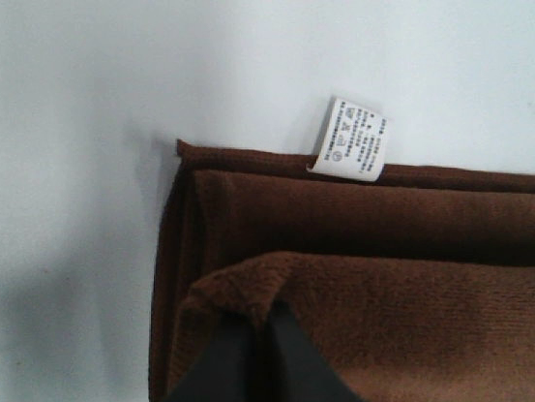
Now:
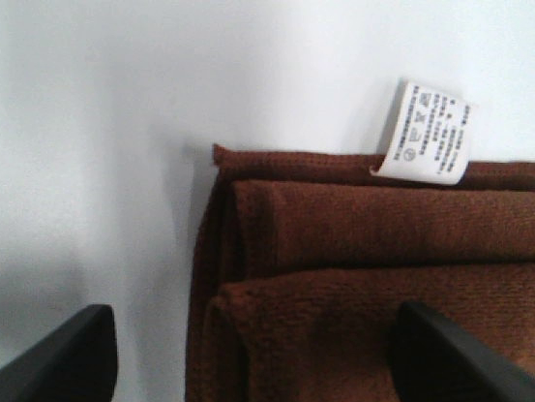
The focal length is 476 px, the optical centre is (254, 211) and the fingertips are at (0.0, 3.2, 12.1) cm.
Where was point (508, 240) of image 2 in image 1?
[417, 224]
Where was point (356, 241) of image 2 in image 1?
[294, 220]
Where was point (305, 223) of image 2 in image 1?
[251, 204]
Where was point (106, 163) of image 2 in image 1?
[87, 152]
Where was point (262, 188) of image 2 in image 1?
[217, 176]
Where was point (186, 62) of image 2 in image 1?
[154, 72]
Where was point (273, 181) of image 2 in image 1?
[226, 171]
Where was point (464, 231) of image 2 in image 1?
[381, 215]
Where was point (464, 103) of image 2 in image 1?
[381, 117]
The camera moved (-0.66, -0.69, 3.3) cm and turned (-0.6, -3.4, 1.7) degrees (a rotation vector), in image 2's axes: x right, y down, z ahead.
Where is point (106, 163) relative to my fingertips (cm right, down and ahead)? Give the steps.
Same point in image 1: (87, 152)
Lens distortion: small
With the camera's turn undone = (87, 152) rotated by (0.6, 3.4, -1.7) degrees = (116, 153)
Disparity in x = 116 - 106 = 10 px
Pixels from centre = 116 - 254 = -138 px
Depth = (focal length · move right - pixels from centre · move ahead) / disparity = (476 · (-0.66) - (-138) · 3.3) / 10 = (-314.16 - (-455.4)) / 10 = 141.24 / 10 = 14.1 cm
Right of the camera = (x - centre x) · depth / focal length = (106 - 254) · 14.1 / 476 = -4.4 cm
Down from the camera = (y - centre y) · depth / focal length = (163 - 211) · 14.1 / 476 = -1.4 cm
Offset = (right, down, depth) - fingertips = (-4.4, -1.4, 14.1) - (0.0, 3.2, 12.1) = (-4.4, -4.6, 2.0) cm
Would the fingertips close on that exact spot? no
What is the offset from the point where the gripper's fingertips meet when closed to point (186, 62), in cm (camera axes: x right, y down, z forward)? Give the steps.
Same point in image 1: (154, 72)
Lens distortion: small
With the camera's turn undone = (154, 72) rotated by (0.6, 3.4, -1.7) degrees = (179, 71)
Disparity in y = 71 - 62 = 9 px, too small to triangulate
Estimated depth ≈ 13.8 cm
Right of the camera = (x - centre x) · depth / focal length = (186 - 254) · 13.8 / 476 = -2.0 cm
Down from the camera = (y - centre y) · depth / focal length = (62 - 211) · 13.8 / 476 = -4.3 cm
Offset = (right, down, depth) - fingertips = (-2.0, -4.3, 13.8) - (0.0, 3.2, 12.1) = (-2.0, -7.5, 1.7) cm
Would the fingertips close on that exact spot? no
